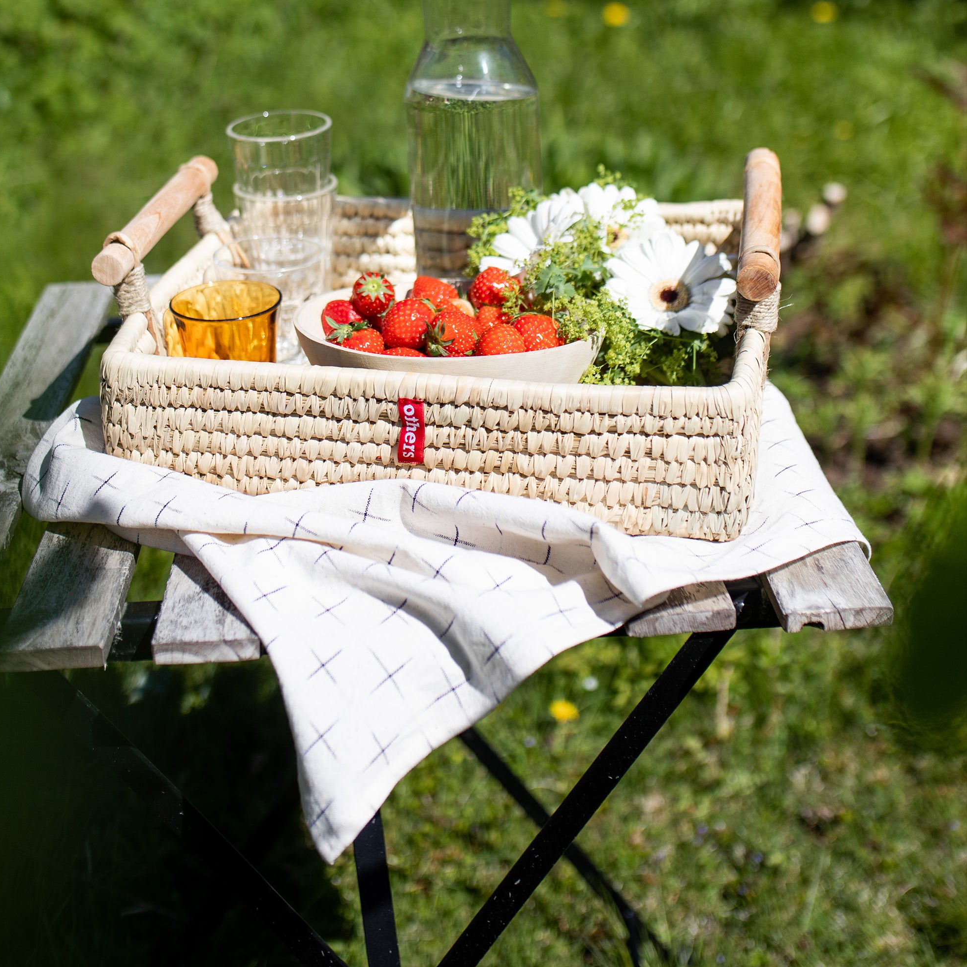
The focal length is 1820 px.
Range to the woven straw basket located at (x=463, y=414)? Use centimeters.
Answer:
107.1 cm
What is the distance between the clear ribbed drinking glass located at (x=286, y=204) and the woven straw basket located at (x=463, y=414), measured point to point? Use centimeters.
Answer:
32.4 cm
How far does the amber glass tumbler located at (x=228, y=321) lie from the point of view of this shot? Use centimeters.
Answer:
118.9 cm
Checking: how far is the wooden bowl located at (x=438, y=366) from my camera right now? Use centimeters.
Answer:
110.8 cm
